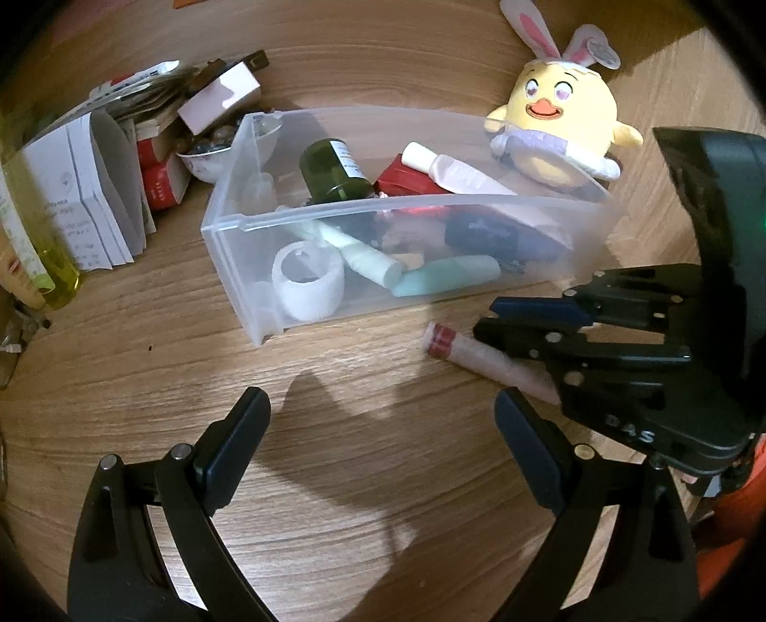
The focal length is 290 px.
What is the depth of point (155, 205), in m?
0.192
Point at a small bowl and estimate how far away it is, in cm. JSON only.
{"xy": [209, 165], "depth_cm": 19.5}
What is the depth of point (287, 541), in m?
0.088
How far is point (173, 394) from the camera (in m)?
0.121
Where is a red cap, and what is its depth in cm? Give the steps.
Location: (484, 357)
Edges: (487, 379), (499, 350)
Size in the image = √((499 - 487)² + (379 - 350)²) = 31 px
Physical size ≈ 1.6 cm
Distance from the camera = focal length · physical size / size in the image = 290 · 1.6 / 31 = 15.0 cm
